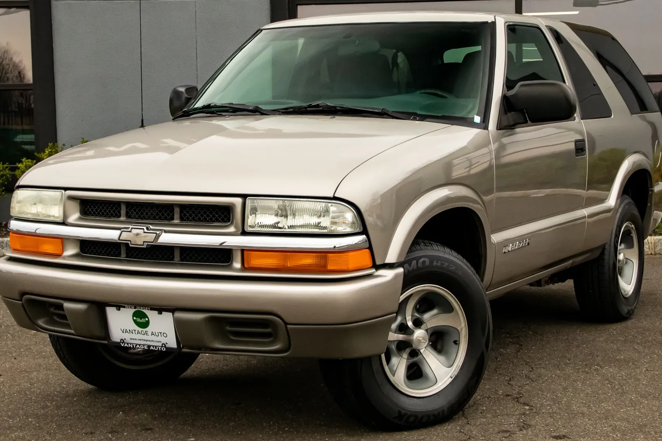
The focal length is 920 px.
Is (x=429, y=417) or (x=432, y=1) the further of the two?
(x=432, y=1)

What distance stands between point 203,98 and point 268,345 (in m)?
1.93

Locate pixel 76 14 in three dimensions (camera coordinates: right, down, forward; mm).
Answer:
(-3045, -2469, 10926)

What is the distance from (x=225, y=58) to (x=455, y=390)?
7.86m

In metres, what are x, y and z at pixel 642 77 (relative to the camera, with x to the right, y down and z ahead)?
(2.15, -0.99, 6.32)

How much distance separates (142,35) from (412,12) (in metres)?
6.85

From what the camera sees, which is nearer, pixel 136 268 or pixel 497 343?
pixel 136 268

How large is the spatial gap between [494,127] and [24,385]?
2.60m

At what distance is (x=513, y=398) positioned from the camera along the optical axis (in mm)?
4195

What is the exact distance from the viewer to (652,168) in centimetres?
598

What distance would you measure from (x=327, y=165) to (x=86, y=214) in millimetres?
980

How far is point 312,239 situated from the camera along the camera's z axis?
10.6 ft

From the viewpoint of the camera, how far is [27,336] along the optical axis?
556 cm

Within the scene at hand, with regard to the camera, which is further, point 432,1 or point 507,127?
point 432,1

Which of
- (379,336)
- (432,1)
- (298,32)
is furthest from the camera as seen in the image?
(432,1)

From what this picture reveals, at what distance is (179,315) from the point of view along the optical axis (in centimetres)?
333

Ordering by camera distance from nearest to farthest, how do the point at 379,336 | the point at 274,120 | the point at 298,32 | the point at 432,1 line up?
the point at 379,336 → the point at 274,120 → the point at 298,32 → the point at 432,1

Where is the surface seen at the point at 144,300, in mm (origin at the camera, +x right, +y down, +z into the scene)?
(-683, 292, 3357)

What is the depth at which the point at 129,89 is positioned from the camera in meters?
11.0

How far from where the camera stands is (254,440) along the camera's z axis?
12.1ft

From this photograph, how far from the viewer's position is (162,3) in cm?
1090

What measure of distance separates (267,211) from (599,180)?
2.62m

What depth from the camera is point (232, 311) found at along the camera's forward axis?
3.26 meters
